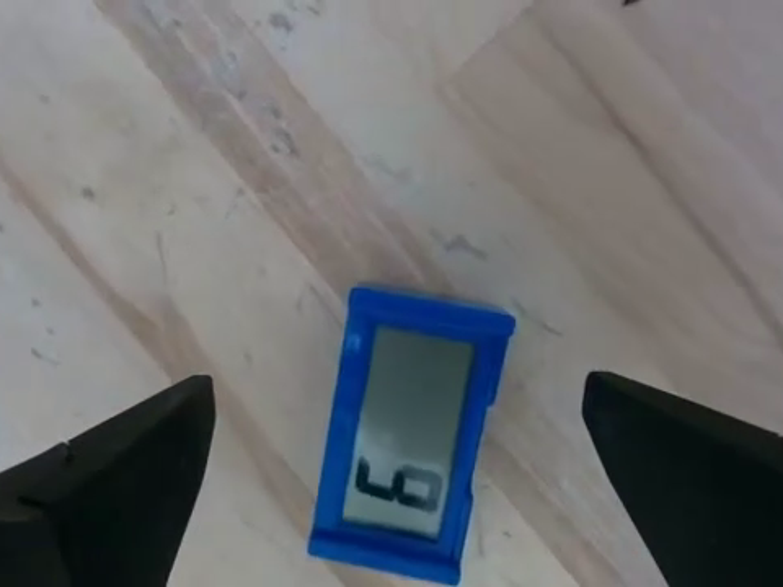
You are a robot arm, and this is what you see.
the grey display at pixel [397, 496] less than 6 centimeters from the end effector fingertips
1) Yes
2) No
1) Yes
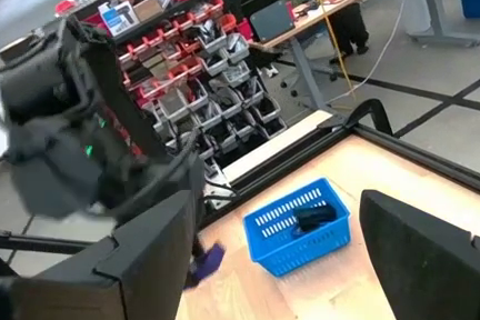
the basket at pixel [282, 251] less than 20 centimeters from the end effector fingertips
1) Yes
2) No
2) No
